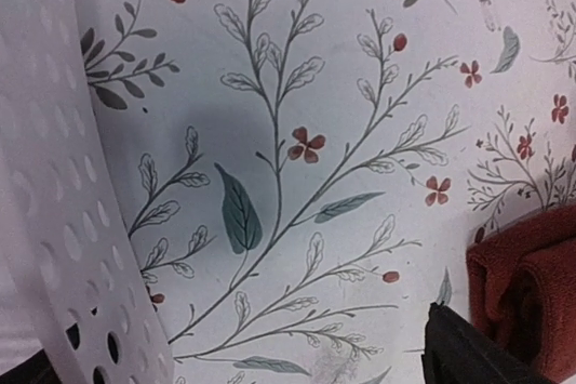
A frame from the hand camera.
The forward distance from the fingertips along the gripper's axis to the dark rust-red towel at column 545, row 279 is 0.02 m.
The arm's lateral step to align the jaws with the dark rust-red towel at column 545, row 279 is 0.11 m to the right.
